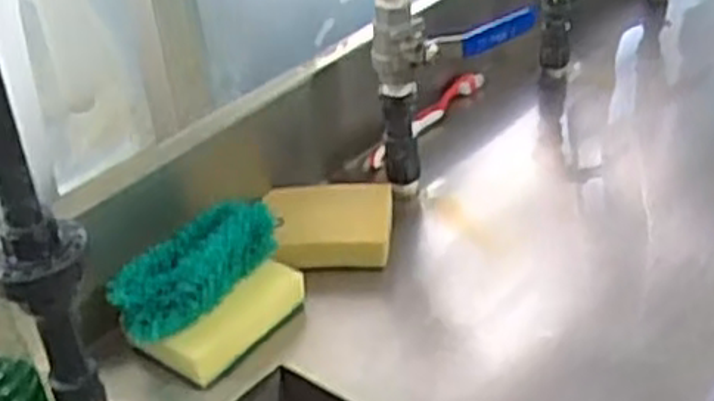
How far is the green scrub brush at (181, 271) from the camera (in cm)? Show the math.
Edge pixels: (119, 321), (274, 216)
True size parallel to the image plane ≈ 12.4 cm
Size in the image = sqrt((274 - 119)^2 + (321 - 216)^2) = 187 px
Focal length ≈ 950 px
Depth = focal length * true size / size in the image = 950 * 12.4 / 187 = 63.0 cm
